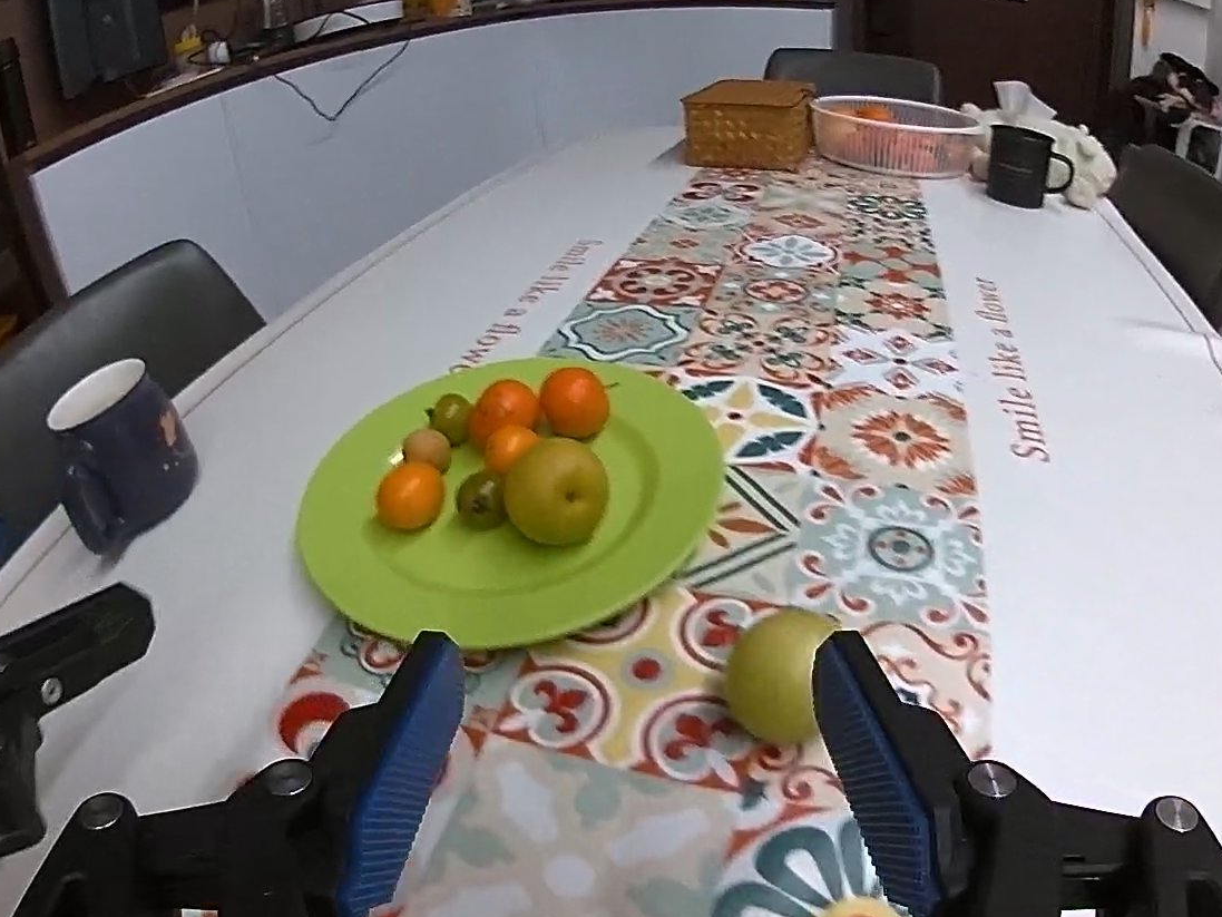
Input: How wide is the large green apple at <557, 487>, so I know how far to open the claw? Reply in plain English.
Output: That'd be about 1.8 inches.
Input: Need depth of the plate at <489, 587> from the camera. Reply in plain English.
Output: It's about 11.9 inches away.
